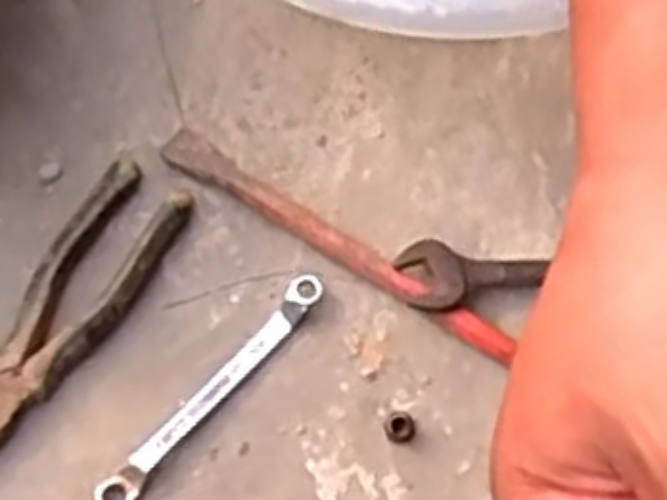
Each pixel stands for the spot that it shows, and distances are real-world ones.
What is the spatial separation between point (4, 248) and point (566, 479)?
1.334ft

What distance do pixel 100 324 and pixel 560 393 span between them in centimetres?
36.4

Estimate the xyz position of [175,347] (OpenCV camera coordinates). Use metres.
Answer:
(-0.074, 0.046, 0.582)

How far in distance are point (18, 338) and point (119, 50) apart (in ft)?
0.514

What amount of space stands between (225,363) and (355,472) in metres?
0.079

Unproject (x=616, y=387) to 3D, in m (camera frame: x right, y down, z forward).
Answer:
(0.056, 0.027, 0.240)

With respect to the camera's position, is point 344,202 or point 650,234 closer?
point 650,234

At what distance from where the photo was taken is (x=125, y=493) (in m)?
0.563

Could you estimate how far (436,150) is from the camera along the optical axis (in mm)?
609

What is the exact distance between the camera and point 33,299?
22.86 inches

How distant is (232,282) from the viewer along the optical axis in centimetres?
58.8

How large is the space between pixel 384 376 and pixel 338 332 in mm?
30

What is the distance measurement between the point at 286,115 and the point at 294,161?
0.079 feet

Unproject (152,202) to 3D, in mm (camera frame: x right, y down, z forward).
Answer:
(-89, -24, 605)

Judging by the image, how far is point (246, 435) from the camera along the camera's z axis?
574 millimetres

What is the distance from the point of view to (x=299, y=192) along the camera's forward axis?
61.0cm

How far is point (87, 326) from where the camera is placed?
57.8cm

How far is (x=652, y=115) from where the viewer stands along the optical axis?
25.7 centimetres

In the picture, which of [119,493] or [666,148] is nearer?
[666,148]

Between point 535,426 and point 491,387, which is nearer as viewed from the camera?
point 535,426

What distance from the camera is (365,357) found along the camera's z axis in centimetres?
57.7
